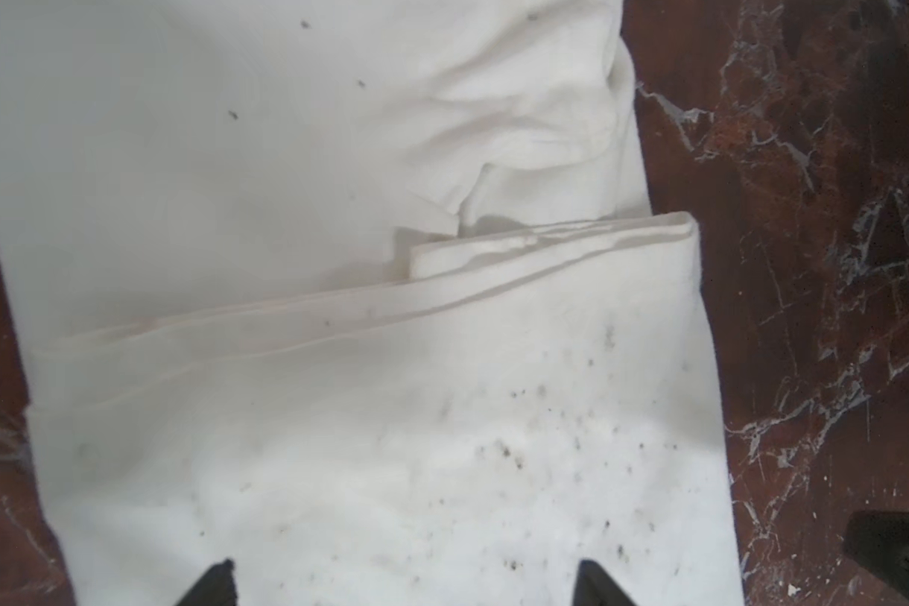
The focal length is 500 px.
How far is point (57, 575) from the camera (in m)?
0.13
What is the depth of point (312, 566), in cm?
14.7
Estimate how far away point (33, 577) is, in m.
0.13
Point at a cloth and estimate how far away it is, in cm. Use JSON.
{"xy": [363, 326], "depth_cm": 15.2}
